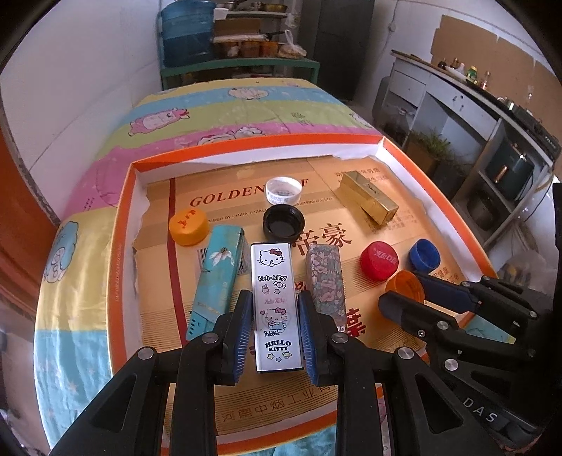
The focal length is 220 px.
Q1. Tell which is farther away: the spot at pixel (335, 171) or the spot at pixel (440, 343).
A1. The spot at pixel (335, 171)

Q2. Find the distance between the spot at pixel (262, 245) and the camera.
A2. 5.2 in

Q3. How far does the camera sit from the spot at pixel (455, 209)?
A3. 6.6 in

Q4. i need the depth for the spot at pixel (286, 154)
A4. 8.6 in

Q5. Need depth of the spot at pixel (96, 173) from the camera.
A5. 8.1 in

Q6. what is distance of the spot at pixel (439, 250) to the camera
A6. 6.8 in

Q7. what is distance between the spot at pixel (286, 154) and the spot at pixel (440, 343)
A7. 8.5 in

